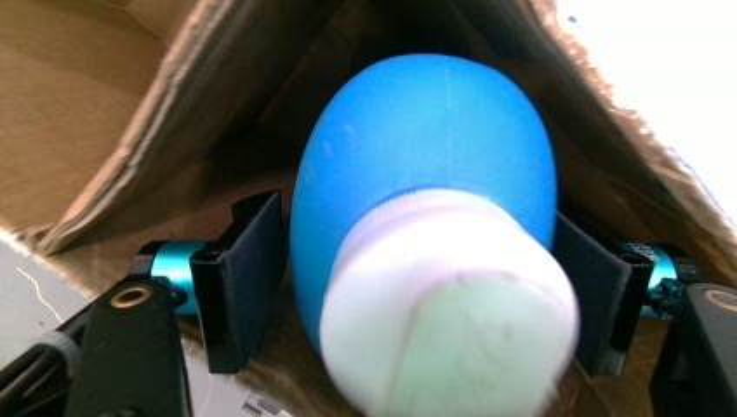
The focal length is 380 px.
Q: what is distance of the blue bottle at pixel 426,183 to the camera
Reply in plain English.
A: The blue bottle at pixel 426,183 sits 6.6 cm from the camera.
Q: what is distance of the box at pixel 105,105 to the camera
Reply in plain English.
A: The box at pixel 105,105 sits 12.7 cm from the camera.
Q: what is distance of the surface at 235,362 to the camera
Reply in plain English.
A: The surface at 235,362 sits 7.3 cm from the camera.
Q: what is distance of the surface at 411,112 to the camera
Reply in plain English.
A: The surface at 411,112 sits 7.1 cm from the camera.
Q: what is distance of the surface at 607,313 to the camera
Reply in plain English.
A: The surface at 607,313 sits 7.3 cm from the camera.
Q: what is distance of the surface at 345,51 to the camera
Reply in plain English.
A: The surface at 345,51 sits 21.1 cm from the camera.
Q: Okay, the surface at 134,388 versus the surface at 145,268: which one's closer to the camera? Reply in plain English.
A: The nearer to the camera, of the surface at 134,388 and the surface at 145,268, is the surface at 134,388.
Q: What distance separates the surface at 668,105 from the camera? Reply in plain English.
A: The surface at 668,105 appears at a camera distance of 22.0 cm.
